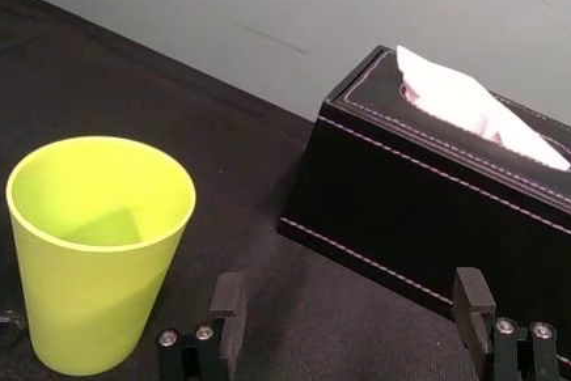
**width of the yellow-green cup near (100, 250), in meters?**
Roughly 0.056 meters

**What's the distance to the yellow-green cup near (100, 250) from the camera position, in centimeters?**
Roughly 16.1 centimeters

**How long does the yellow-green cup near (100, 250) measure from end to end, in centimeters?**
Roughly 9.4 centimeters

